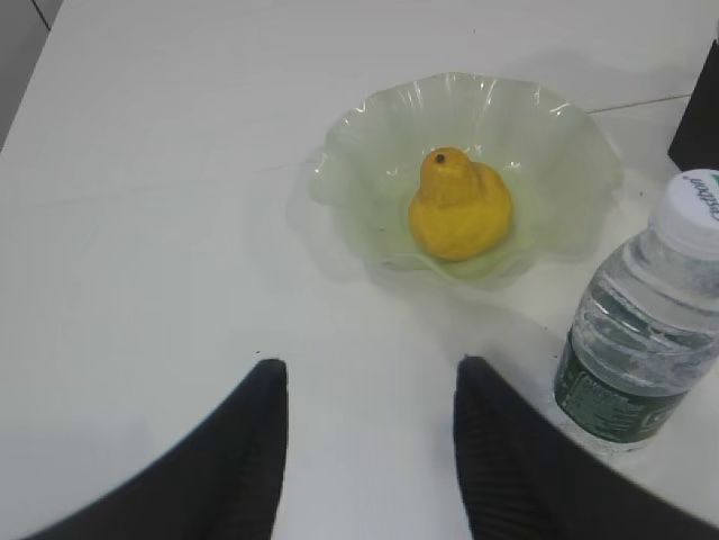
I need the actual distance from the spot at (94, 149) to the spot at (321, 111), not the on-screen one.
22.5 cm
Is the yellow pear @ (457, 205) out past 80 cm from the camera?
No
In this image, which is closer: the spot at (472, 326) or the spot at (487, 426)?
The spot at (487, 426)
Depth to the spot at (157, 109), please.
57.8 cm
